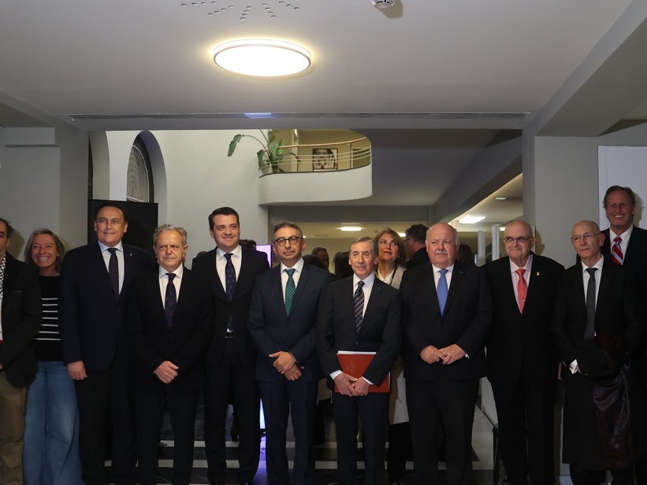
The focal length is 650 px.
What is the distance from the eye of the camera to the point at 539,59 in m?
3.75

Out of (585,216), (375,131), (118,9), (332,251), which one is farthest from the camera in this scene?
(332,251)

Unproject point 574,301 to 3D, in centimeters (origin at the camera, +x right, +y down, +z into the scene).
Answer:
(150, 36, 387)

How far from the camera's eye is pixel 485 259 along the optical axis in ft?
25.3

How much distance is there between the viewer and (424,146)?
7.44 metres

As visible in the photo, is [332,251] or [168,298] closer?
[168,298]

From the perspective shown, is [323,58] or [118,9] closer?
[118,9]

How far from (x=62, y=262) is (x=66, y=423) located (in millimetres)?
1043

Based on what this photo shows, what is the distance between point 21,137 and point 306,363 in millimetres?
2890

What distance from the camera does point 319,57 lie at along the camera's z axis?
3785 mm

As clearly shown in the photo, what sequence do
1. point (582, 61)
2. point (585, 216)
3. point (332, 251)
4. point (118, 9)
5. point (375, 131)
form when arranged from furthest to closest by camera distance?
point (332, 251)
point (375, 131)
point (585, 216)
point (582, 61)
point (118, 9)

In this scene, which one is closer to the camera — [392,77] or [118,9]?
[118,9]

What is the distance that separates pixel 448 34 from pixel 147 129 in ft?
9.05

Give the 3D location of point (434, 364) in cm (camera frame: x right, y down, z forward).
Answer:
(66, 72, 384)

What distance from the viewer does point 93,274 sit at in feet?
13.3

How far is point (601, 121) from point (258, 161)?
8800 millimetres

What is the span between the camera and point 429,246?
3.95m

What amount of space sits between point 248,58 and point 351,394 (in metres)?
1.99

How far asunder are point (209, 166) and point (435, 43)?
862cm

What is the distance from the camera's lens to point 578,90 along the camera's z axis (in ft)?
12.6

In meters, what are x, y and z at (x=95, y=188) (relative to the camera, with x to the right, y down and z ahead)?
(-2.33, -0.55, 6.72)

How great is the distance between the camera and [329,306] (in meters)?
3.86

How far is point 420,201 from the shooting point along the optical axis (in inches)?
499
